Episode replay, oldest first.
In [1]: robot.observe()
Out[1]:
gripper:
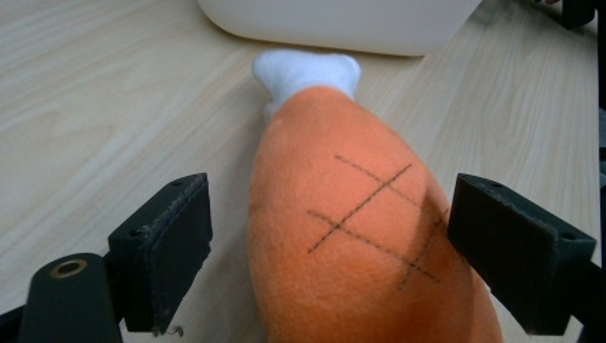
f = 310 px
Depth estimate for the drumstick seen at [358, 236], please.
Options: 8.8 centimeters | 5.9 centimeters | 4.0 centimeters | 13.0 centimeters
8.8 centimeters

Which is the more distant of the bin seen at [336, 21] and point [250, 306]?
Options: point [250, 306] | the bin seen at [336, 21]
the bin seen at [336, 21]

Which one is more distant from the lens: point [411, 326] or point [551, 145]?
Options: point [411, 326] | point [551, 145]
point [551, 145]

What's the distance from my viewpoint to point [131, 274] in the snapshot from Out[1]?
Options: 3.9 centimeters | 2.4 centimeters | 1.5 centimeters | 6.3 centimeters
6.3 centimeters

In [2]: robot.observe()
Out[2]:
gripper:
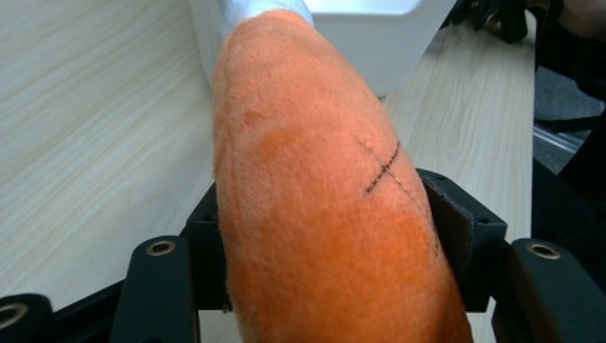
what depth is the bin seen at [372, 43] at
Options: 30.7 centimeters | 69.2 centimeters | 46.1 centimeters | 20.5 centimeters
20.5 centimeters

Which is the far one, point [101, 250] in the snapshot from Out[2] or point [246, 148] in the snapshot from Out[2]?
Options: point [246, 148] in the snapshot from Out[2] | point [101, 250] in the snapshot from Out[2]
point [101, 250] in the snapshot from Out[2]

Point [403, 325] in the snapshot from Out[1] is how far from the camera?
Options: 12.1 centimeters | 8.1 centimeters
8.1 centimeters

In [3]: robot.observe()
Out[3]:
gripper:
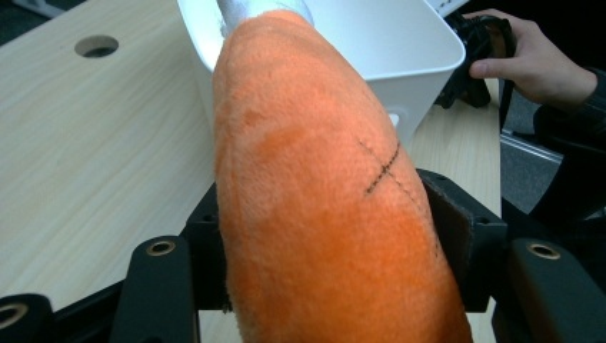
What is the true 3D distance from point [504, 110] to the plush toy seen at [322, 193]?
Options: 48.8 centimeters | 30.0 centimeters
48.8 centimeters

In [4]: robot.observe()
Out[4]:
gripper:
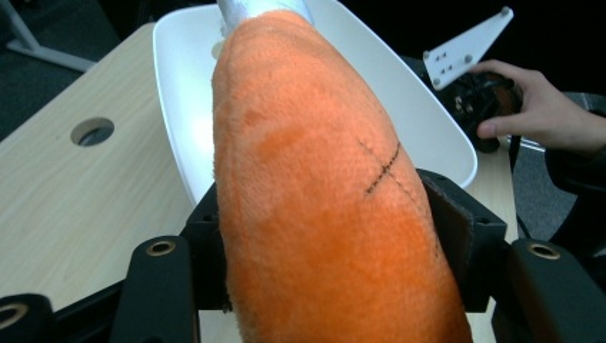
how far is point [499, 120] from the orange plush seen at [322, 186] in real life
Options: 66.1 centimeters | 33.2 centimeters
33.2 centimeters

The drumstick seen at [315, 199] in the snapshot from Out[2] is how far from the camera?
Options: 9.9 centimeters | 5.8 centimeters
5.8 centimeters

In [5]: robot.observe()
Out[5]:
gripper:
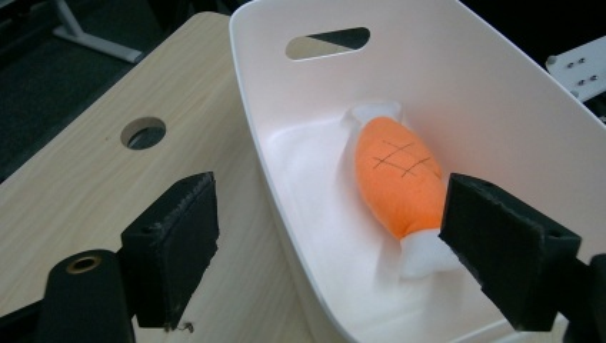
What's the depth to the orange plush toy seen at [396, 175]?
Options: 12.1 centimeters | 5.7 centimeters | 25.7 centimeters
25.7 centimeters

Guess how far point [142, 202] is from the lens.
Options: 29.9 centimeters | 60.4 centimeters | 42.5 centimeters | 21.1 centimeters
29.9 centimeters

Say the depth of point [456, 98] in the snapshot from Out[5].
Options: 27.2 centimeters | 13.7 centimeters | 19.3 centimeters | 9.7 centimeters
27.2 centimeters

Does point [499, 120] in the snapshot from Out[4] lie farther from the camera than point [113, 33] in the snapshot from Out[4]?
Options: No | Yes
No

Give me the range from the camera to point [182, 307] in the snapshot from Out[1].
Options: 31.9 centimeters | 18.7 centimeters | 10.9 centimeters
10.9 centimeters

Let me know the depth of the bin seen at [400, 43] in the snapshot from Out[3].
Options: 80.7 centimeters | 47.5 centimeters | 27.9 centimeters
27.9 centimeters

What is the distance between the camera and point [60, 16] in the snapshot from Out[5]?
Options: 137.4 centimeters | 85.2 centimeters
137.4 centimeters

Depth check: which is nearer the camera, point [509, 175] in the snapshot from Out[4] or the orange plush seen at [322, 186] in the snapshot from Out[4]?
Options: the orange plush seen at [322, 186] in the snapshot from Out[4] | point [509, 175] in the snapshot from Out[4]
the orange plush seen at [322, 186] in the snapshot from Out[4]

